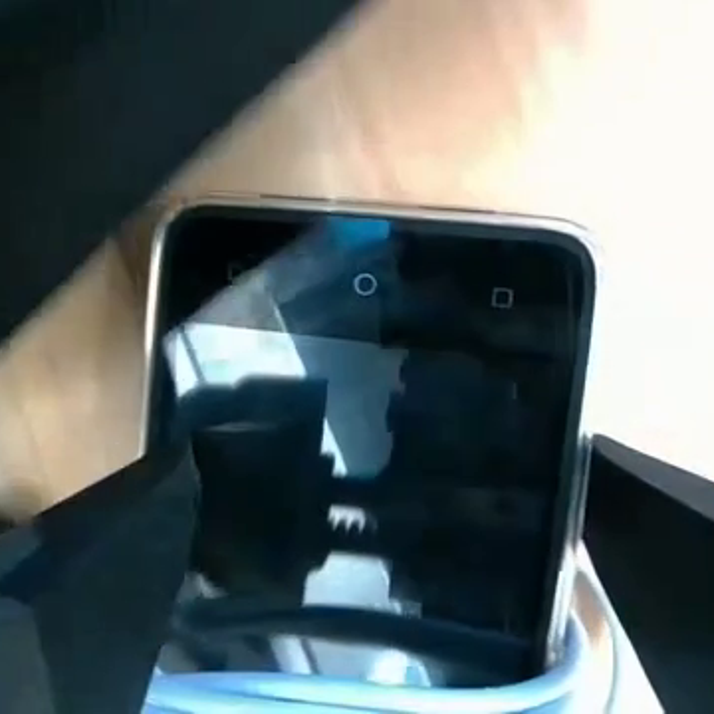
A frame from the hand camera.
What is the depth value of the phone at <367, 429>? Give it in inches. Number only.
=> 4.1
Give the two-axis move, ignoring depth, that centers the gripper on the phone at <367, 429>. Give it in inches.
=> 0.2 to the left and 0.3 up
